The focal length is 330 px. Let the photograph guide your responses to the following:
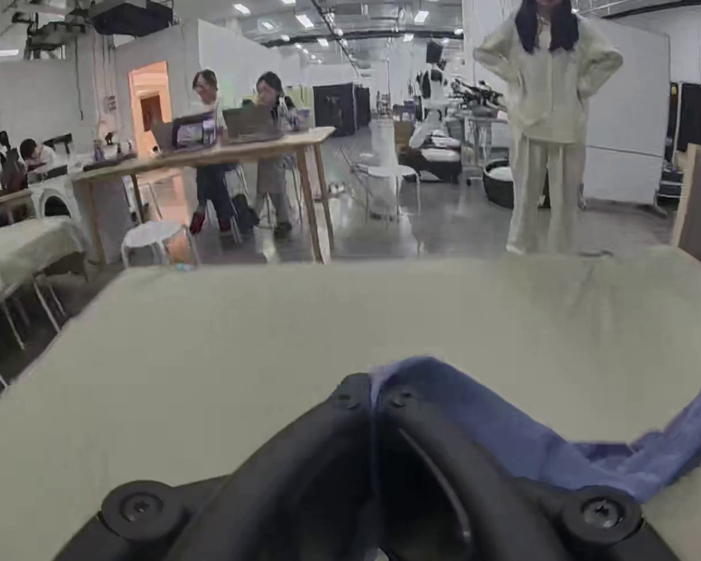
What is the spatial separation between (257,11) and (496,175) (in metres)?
6.915

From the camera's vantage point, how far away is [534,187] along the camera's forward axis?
1343 millimetres

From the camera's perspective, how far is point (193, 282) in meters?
0.893

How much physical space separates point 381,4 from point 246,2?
10.262ft

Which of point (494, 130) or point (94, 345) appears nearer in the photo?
point (94, 345)

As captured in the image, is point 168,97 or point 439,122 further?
point 168,97

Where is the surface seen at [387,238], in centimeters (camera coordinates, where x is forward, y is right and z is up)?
(223.4, 25.6, 29.1)

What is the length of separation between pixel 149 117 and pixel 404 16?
610.5cm

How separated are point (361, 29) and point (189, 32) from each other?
389.1cm

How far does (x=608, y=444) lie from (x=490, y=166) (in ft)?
9.249

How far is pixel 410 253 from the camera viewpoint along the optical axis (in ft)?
6.615

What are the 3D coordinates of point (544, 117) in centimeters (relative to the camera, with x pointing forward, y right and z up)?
(111.7, 83.5, 67.9)

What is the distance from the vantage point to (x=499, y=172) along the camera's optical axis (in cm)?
251.7

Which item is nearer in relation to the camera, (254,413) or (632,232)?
(254,413)

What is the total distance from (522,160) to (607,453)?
133.3 centimetres

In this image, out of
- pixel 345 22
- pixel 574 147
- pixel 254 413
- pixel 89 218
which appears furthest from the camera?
pixel 345 22

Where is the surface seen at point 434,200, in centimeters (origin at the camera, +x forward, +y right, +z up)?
(287.4, 77.5, 73.1)

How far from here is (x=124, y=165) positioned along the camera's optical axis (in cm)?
156.8

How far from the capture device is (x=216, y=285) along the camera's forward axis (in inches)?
34.20

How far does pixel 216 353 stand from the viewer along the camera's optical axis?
2.088 feet

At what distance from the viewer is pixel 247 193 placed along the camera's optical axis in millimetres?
2438

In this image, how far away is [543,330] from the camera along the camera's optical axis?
1.988 feet

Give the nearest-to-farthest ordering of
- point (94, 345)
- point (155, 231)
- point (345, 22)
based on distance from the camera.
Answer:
point (94, 345)
point (155, 231)
point (345, 22)
